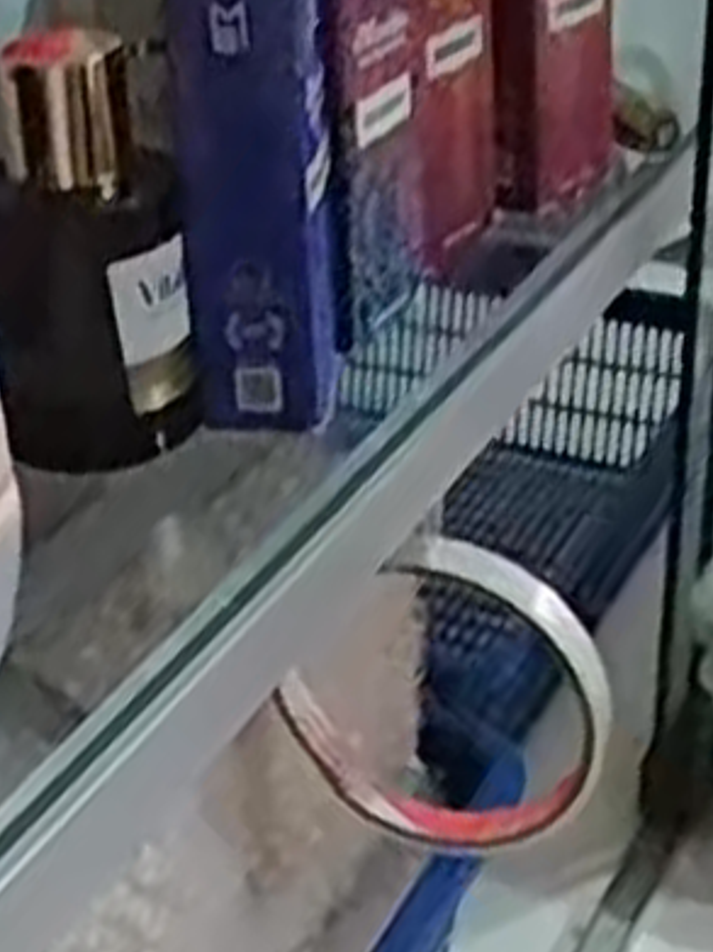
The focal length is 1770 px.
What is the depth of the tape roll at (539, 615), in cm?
43.6
